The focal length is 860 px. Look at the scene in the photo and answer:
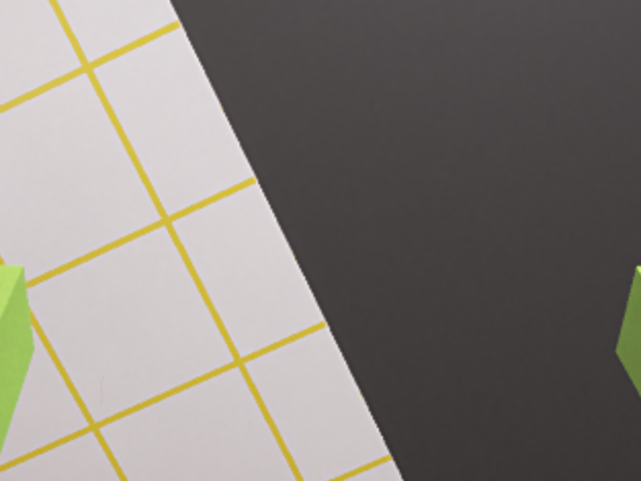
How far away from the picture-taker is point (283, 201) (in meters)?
0.252

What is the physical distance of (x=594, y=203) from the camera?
26.2 centimetres

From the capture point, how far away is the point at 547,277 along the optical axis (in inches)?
10.54

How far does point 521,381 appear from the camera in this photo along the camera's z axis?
0.278 metres

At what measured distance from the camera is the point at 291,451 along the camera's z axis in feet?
0.901

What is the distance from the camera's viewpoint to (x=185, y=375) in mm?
263

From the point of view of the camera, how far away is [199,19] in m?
0.234

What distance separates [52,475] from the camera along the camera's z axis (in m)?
0.270

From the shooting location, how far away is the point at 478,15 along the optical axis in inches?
9.50
